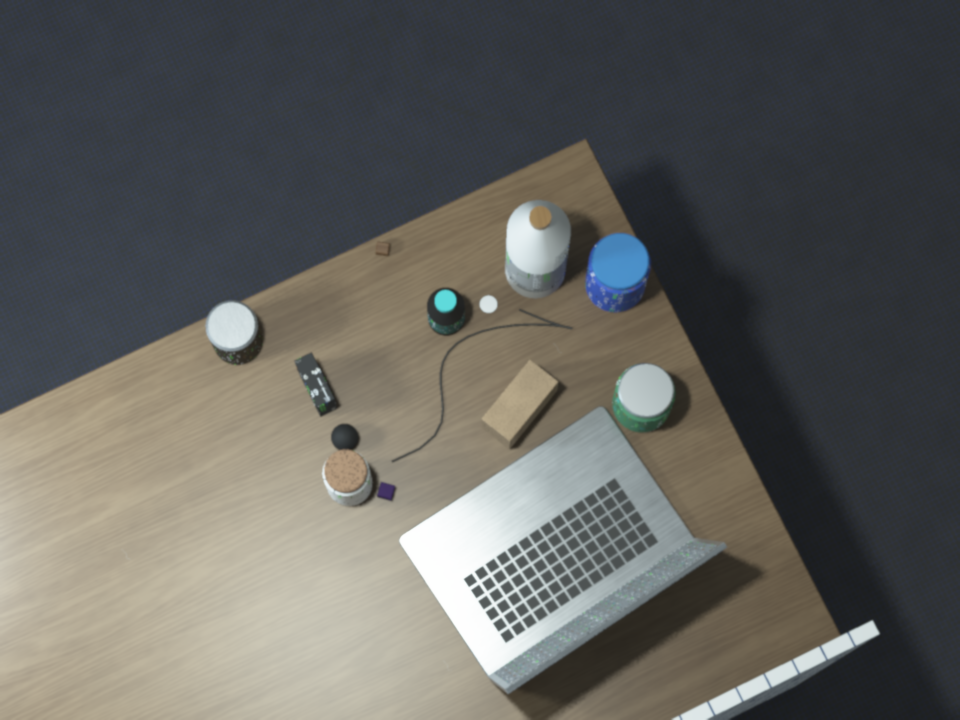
Input: How much distance separates the camera from the box at (x=316, y=384)?
[A] 3.77m [B] 5.57m
Output: [A]
Input: depth from camera for the laptop at (x=553, y=549)
[A] 1.85m [B] 3.79m
Output: [B]
Input: What is the direct line distance between the surface at (x=328, y=465) and the box at (x=316, y=384)?
[A] 0.07m [B] 0.25m [C] 0.13m [D] 0.46m
Output: [C]
Input: What's the spatial distance between the jar at (x=617, y=272) and the bottle at (x=537, y=248)?
[A] 0.07m [B] 0.16m
Output: [B]
Input: Estimate the camera's range to the bottle at (x=537, y=248).
[A] 0.75m [B] 1.65m [C] 3.62m [D] 0.34m
Output: [C]
Input: depth from camera for the surface at (x=559, y=676)
[A] 3.77m [B] 0.81m [C] 1.75m [D] 8.10m
Output: [A]
